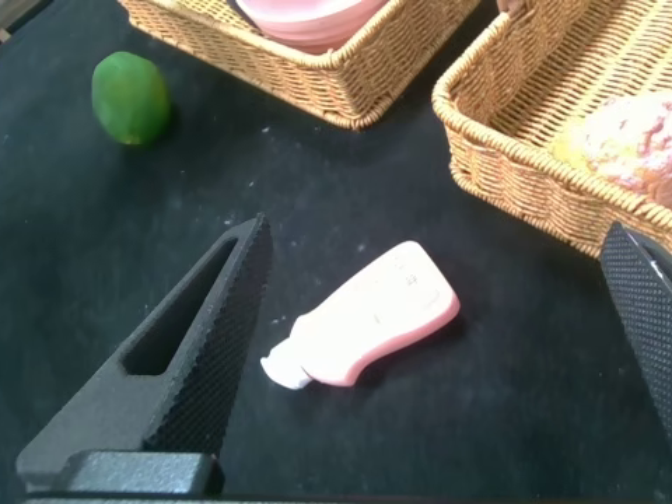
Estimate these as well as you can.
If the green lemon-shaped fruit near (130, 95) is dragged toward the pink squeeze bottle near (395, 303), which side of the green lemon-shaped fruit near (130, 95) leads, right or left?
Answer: Right.
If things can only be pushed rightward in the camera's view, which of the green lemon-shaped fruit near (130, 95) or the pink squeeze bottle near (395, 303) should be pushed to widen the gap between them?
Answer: The pink squeeze bottle.
